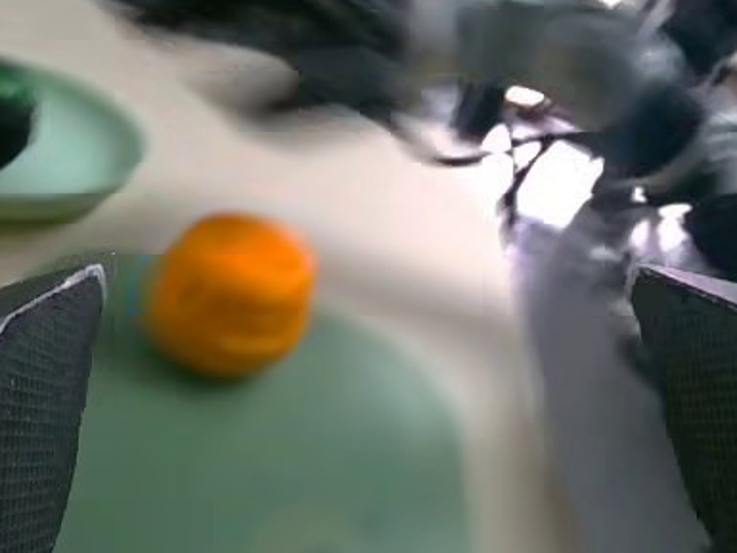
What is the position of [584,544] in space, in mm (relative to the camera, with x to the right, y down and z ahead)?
(86, 107, 319)

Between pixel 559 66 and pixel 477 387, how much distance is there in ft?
0.53

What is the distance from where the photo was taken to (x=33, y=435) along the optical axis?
0.07 metres

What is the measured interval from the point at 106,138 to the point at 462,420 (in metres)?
0.27

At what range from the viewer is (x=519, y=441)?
0.36 m

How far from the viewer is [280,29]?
286 mm

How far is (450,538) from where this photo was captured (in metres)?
0.29

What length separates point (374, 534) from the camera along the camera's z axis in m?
0.28

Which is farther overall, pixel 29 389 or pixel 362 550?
pixel 362 550

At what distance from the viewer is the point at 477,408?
1.216 feet

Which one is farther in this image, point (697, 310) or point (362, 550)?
point (362, 550)

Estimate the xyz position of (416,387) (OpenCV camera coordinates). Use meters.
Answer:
(0.022, 0.052, 0.364)

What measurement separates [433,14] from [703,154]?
0.525ft

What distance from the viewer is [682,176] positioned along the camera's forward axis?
38.9 cm

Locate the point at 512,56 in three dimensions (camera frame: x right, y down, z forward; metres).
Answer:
(0.066, -0.103, 0.353)

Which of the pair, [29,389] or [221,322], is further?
[221,322]

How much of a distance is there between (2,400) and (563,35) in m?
0.33

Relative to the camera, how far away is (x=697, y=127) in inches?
15.00

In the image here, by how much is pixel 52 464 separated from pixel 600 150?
1.180 ft

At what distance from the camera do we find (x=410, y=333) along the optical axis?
40.4 cm

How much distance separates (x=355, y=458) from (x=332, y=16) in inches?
6.83
